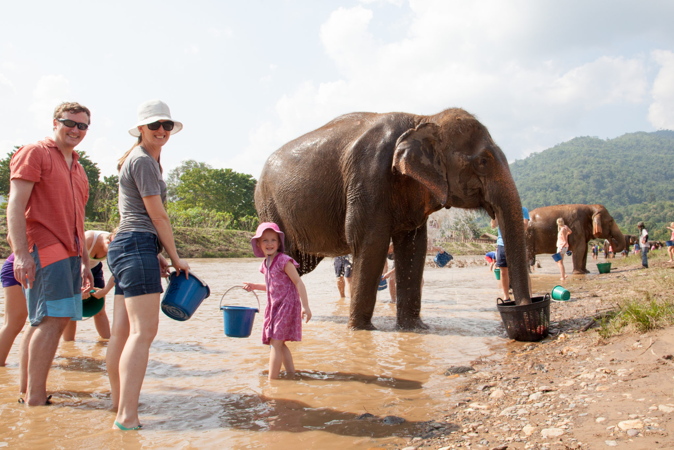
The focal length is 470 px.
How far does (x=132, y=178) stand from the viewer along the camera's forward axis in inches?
121

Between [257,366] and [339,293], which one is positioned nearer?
[257,366]

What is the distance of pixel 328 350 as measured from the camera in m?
5.11

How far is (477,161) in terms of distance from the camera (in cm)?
567

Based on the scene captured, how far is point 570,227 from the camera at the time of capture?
15.9 metres

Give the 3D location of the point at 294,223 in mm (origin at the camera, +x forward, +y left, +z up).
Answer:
(6633, 595, 19)

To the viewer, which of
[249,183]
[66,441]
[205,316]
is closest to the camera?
[66,441]

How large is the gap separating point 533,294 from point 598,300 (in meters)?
1.45

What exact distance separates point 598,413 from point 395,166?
140 inches

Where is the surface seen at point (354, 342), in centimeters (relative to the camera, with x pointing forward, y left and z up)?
(545, -21, -136)

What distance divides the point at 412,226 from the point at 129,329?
149 inches

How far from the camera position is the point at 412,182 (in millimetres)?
5883

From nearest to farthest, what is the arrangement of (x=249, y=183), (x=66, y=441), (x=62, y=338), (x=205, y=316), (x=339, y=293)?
(x=66, y=441), (x=62, y=338), (x=205, y=316), (x=339, y=293), (x=249, y=183)

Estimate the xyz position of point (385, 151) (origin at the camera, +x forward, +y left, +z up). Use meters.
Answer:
(5.84, -0.60, 0.91)

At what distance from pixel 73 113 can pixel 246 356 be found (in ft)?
9.09

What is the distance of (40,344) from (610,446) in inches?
138

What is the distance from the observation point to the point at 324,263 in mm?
27188

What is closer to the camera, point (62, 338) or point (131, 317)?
point (131, 317)

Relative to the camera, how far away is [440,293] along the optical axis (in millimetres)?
11312

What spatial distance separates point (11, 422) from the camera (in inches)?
119

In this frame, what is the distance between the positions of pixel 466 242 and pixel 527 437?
45.1 metres

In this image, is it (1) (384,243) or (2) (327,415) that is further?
(1) (384,243)

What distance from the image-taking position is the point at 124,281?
2.90m
